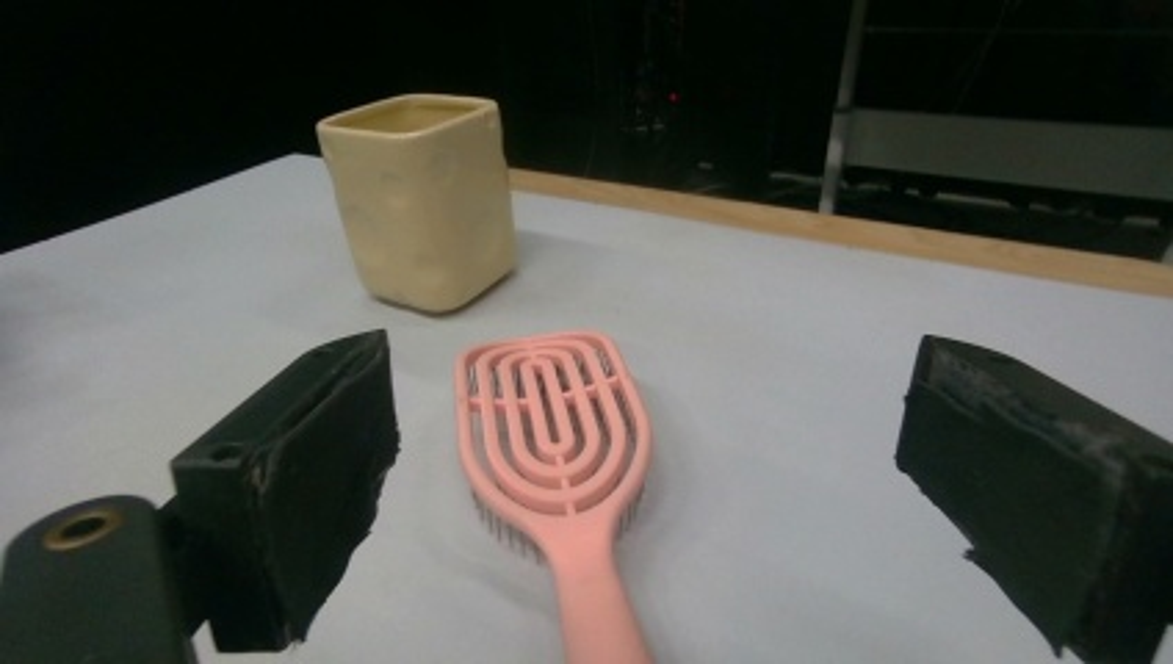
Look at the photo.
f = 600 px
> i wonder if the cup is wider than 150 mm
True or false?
False.
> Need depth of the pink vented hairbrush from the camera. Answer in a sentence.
That's 232 mm.
